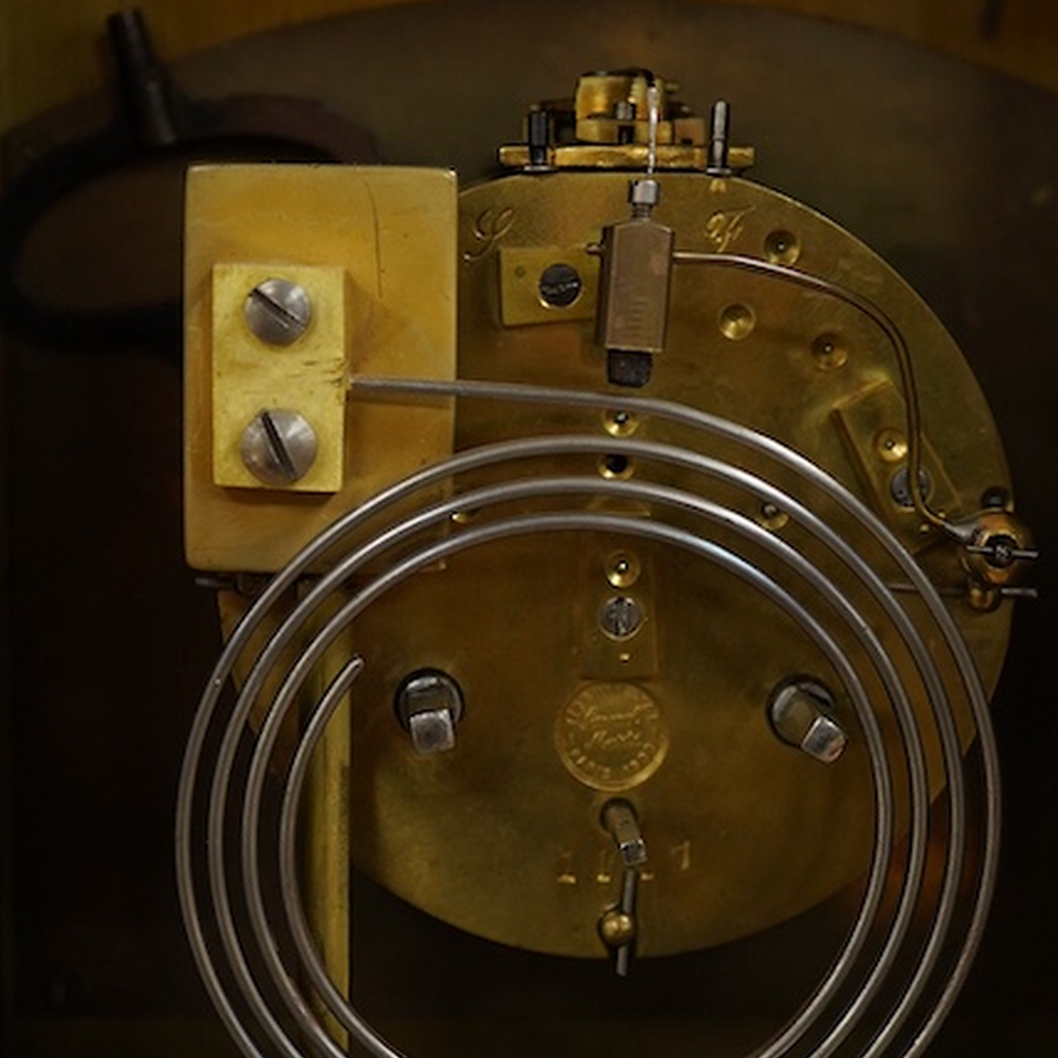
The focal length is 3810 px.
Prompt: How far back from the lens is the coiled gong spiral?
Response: 41.1 cm.

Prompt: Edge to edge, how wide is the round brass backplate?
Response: Roughly 8.5 cm.

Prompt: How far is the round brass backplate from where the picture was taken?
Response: About 41.1 cm.

